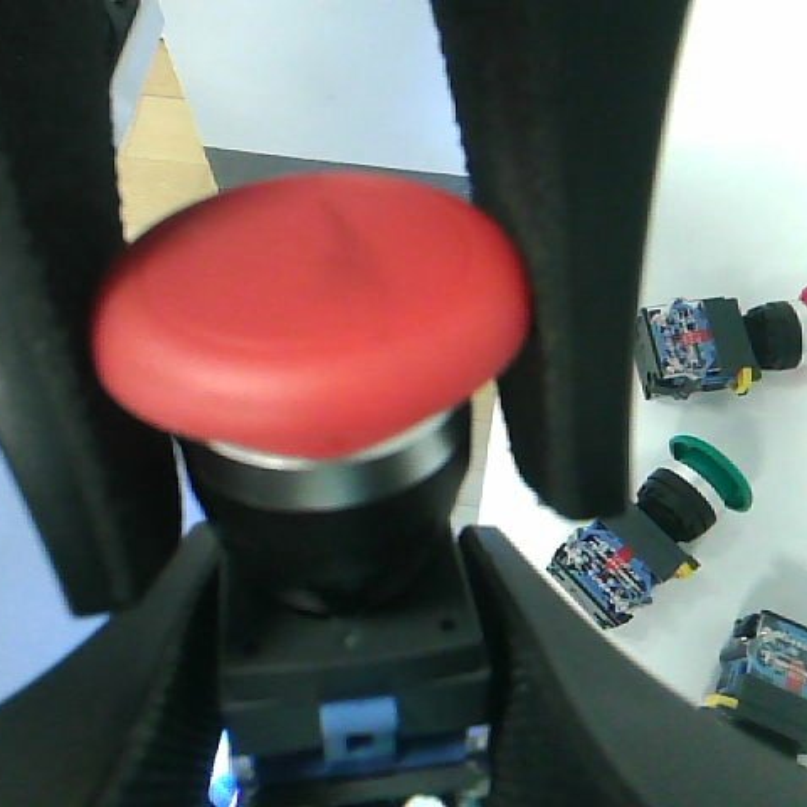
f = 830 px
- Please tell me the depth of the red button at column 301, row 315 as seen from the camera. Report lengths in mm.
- The camera is 73 millimeters from the red button at column 301, row 315.
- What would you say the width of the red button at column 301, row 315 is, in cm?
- Somewhere near 3.9 centimeters.
